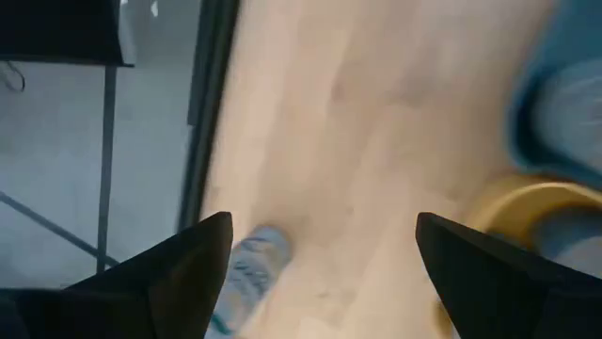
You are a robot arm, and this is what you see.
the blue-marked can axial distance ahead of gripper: 15.2 centimetres
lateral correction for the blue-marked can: left by 5.3 centimetres
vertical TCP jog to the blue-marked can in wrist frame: down by 12.0 centimetres
